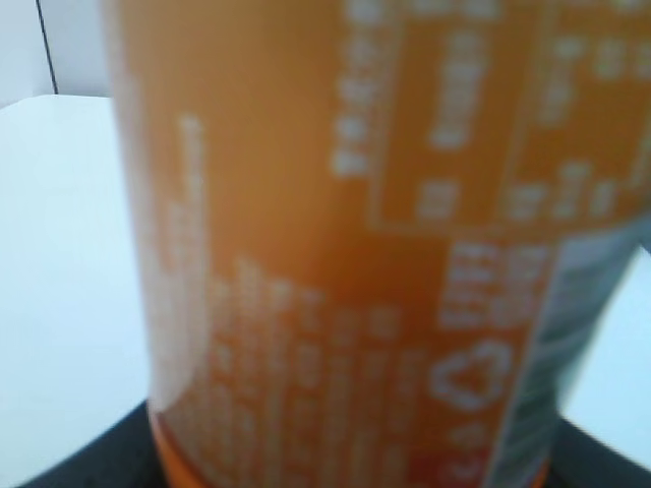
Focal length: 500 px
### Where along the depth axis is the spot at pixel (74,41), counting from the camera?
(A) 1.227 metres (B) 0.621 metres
(B)

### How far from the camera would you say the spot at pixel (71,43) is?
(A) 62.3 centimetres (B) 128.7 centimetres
(A)

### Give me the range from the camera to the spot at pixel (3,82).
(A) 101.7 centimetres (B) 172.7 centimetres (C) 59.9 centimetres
(C)

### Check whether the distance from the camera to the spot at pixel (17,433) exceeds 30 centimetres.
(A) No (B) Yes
(A)

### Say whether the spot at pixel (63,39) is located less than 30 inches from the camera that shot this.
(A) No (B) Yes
(B)

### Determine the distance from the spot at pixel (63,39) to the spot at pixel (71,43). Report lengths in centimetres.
1.0 centimetres

